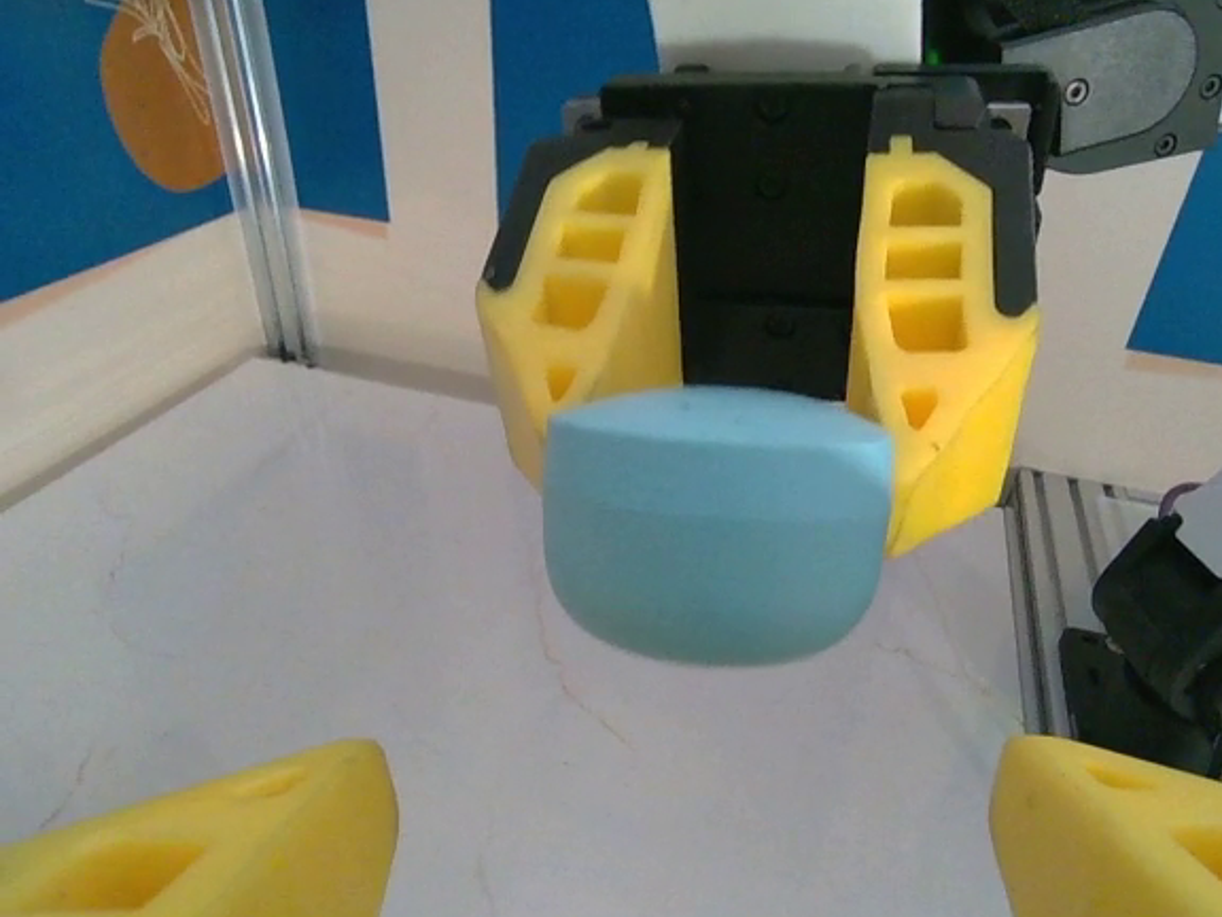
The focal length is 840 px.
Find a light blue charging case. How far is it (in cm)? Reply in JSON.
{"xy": [718, 516], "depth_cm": 7.8}
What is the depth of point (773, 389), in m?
0.18
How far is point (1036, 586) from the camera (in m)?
0.60
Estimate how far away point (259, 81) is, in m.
0.73
